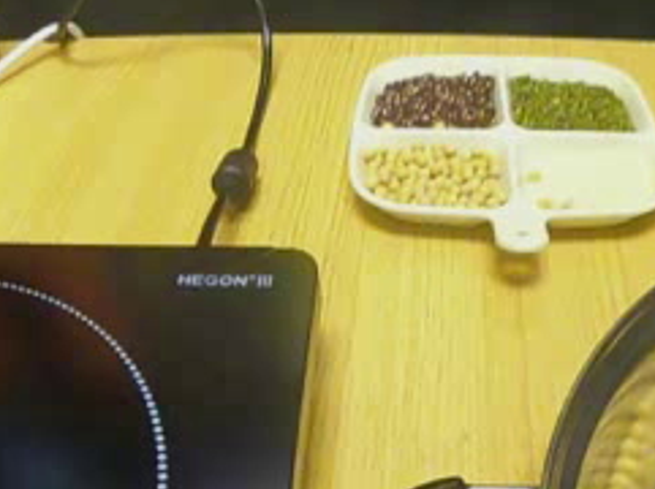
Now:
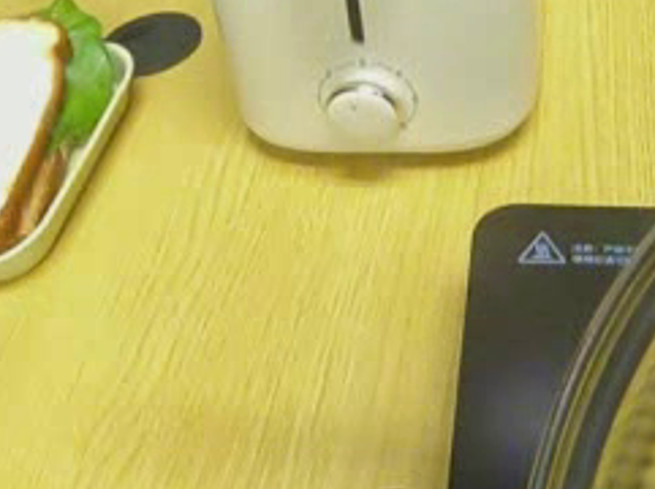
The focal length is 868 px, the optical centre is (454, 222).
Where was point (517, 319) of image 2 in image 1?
out of view
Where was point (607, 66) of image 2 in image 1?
out of view
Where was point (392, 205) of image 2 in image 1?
out of view
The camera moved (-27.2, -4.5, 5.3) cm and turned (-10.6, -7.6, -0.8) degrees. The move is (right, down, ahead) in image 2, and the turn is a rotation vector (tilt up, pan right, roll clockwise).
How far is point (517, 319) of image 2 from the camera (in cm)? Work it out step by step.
Match in image 1: out of view, so can't triangulate
Estimated depth ≈ 23.5 cm
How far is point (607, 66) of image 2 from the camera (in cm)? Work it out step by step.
Match in image 1: out of view, so can't triangulate
Estimated depth ≈ 37.5 cm
